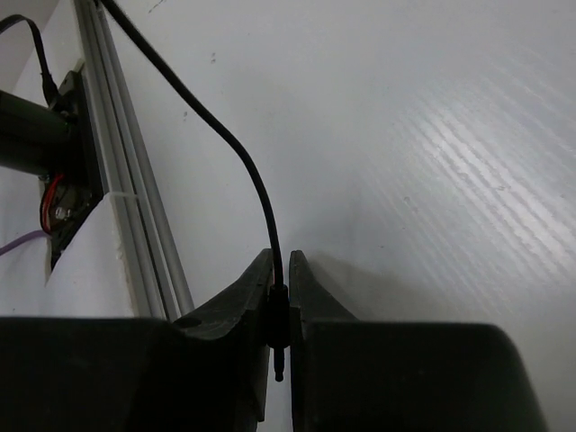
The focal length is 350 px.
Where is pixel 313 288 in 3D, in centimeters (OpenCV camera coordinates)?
(0.5, 2.1, 9.9)

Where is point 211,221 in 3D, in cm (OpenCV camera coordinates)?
(-4.6, 0.5, 19.3)

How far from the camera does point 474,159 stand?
0.382ft

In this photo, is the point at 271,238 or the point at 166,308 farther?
the point at 166,308

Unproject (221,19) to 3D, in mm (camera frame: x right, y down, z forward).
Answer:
(-49, -129, 233)

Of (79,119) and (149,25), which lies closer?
(149,25)

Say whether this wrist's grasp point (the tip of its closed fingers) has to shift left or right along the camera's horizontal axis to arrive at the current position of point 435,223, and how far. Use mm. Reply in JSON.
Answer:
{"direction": "right", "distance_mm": 53}

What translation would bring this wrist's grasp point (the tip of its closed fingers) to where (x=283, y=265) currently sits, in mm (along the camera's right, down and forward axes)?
(1, 3, 3)

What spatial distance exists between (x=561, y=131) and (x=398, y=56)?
6.8 cm

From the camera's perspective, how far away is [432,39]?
0.136 m

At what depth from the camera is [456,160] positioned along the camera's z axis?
12.0cm

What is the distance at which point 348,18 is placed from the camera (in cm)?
16.4

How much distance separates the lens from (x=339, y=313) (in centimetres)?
8.2

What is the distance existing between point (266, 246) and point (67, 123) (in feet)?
0.881

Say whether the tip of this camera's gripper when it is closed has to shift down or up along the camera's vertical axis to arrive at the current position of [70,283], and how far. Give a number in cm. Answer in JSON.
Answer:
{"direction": "down", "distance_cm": 3.5}

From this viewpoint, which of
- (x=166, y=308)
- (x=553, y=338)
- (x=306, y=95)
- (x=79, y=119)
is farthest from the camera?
(x=79, y=119)

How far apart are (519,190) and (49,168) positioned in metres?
0.357

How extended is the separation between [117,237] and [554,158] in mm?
246

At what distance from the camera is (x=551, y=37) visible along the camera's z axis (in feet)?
0.362

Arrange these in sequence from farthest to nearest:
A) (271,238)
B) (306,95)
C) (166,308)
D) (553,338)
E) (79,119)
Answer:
(79,119), (166,308), (306,95), (271,238), (553,338)

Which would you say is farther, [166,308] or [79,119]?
[79,119]

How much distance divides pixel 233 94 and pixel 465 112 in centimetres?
13.2

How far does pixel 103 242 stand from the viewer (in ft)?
0.829

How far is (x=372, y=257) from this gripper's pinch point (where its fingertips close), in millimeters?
39

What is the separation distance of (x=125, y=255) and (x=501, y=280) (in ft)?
0.715

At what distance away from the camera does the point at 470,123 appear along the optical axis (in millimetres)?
120

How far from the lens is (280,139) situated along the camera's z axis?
174 millimetres
